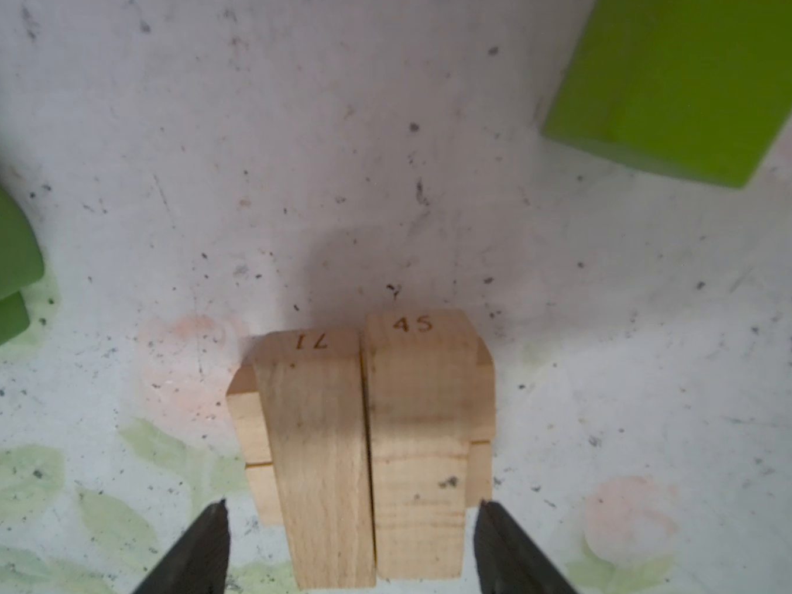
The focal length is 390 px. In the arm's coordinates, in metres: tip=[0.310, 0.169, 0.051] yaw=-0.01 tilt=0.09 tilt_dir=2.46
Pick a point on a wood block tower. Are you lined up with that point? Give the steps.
Wood block tower: at (367, 445)
Going straight down, the gripper lands at: (350, 489)
Gap right in the image ~ 0.004 m
Gap up in the image ~ 0.011 m
Image right, in the arm's axes = (cos(yaw), sin(yaw)) = (cos(-0.01), sin(-0.01)) = (1.000, -0.010)
Image up, in the arm's axes = (-sin(yaw), cos(yaw)) = (0.010, 1.000)
Move = gap right * image right + gap up * image up = 0.004 * (1.000, -0.010) + 0.011 * (0.010, 1.000) = (0.004, 0.011) m
Target = tip + move = (0.310, 0.169) + (0.004, 0.011) = (0.314, 0.180) m
Length of the move = sqrt(0.004**2 + 0.011**2) = 0.012 m
Lined up (within 0.02 m)? 0.012 < 0.02, so yes
